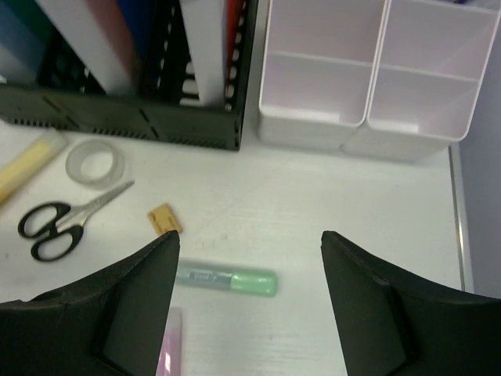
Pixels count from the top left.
Which way do you shift the gripper sideways to widen the gap between it and the yellow highlighter @ (51, 142)?
right
Which way — left or right — should the gripper slide to avoid the green highlighter @ (200, 274)?
right
in the photo, does the yellow highlighter @ (51, 142) have to go down or up to get to the green highlighter @ (200, 274)?
down
With a forward move of 8 centimetres, do the fingertips end up short of where they'd be level with the green highlighter @ (200, 274)? Write 1 for yes and 0 for no.
0
